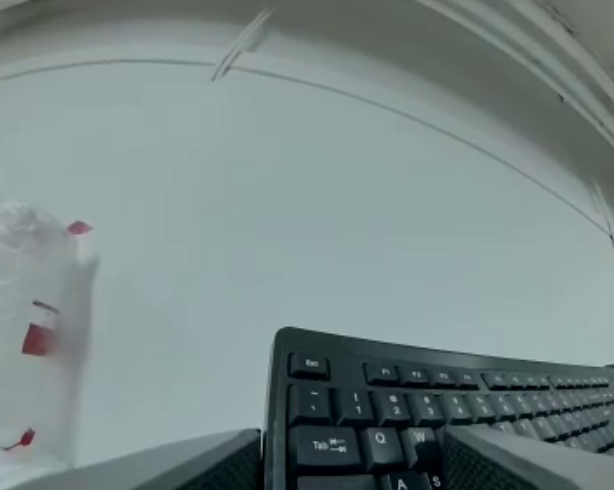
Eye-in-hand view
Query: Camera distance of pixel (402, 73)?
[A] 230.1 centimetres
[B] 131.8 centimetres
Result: B
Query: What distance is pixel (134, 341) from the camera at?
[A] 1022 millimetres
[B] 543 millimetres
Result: B
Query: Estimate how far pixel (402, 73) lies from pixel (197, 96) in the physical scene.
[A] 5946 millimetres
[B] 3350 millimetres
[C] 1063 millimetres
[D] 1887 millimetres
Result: C
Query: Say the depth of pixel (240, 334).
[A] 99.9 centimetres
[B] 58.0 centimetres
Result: B
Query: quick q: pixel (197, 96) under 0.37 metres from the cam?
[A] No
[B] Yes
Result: A
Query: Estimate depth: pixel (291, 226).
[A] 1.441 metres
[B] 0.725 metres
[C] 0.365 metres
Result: B
